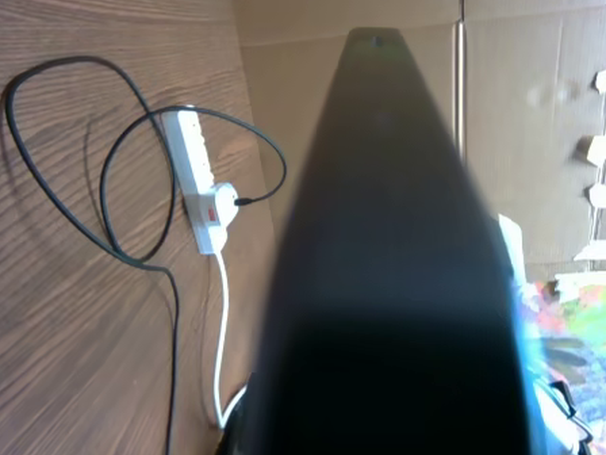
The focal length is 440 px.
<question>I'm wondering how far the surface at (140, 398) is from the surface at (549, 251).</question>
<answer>915 mm</answer>
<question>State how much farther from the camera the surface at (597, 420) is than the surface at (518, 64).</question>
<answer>359 mm</answer>
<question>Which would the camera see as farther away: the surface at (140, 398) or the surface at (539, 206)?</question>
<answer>the surface at (539, 206)</answer>
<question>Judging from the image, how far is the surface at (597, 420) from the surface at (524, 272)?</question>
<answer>567 mm</answer>
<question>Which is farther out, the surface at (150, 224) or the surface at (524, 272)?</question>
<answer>the surface at (524, 272)</answer>
